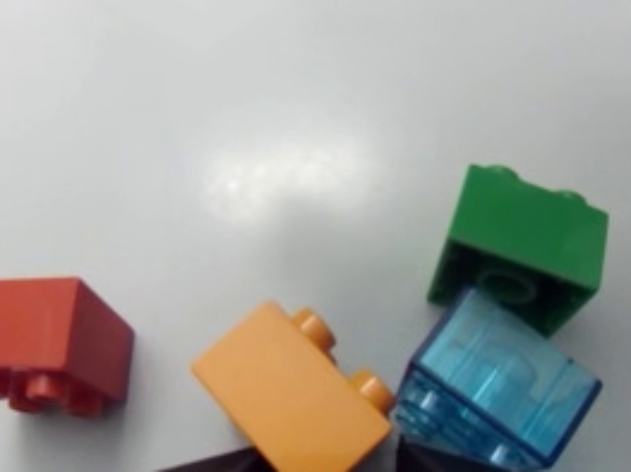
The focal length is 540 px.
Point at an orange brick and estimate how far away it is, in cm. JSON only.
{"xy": [293, 401], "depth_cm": 9.2}
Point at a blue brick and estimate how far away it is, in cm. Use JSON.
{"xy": [497, 389], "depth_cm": 9.1}
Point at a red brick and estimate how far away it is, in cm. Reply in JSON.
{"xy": [41, 341], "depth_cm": 9.3}
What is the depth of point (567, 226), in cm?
10.0
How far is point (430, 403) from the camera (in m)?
0.096
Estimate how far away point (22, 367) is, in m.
0.092
